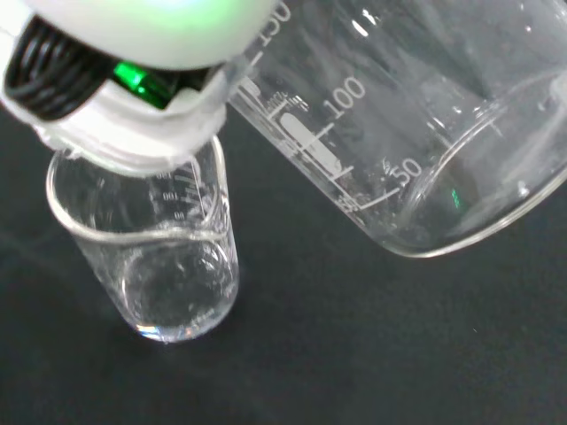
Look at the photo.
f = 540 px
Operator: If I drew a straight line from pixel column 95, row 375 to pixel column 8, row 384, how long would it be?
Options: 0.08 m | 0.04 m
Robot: 0.04 m
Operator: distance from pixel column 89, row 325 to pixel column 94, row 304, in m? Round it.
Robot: 0.01 m
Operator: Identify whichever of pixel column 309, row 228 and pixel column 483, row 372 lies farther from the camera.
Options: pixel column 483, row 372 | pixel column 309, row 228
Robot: pixel column 309, row 228
